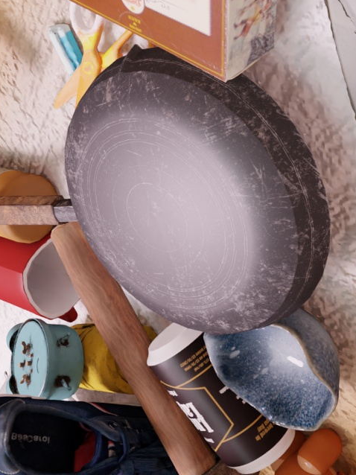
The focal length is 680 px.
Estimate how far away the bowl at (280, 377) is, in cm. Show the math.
Endpoints: (210, 361), (339, 361)
Real size ≈ 9.5 cm
Size in pixels = 339 − 210 = 129 px
Depth = focal length × real size ÷ size in pixels = 680 × 9.5 ÷ 129 = 50.1 cm
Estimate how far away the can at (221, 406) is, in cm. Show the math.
Endpoints: (156, 336), (274, 461)
Real size ≈ 14.8 cm
Size in pixels = √((274 − 156)² + (461 − 336)²) = 172 px
Depth = focal length × real size ÷ size in pixels = 680 × 14.8 ÷ 172 = 58.5 cm
